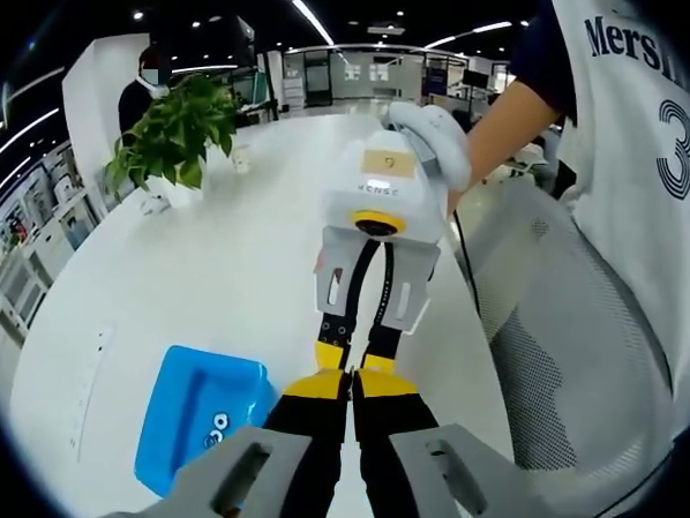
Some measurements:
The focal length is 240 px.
1. For the log: distance between the spot at (178,276) and the spot at (196,142) in mm? Tell me briefly.
~307 mm
2. How far is the blue container from where the picture was taken in mm? Tell me briefly.
Estimated at 187 mm.
3. need distance the spot at (278,151) to the potted plant seen at (177,126)
[mm] Tell me briefly.
Roughly 483 mm in a straight line.
4. Between the spot at (172,170) and the spot at (410,115), which is further from where the shot was taken? Answer in a sentence.
The spot at (172,170) is deeper.
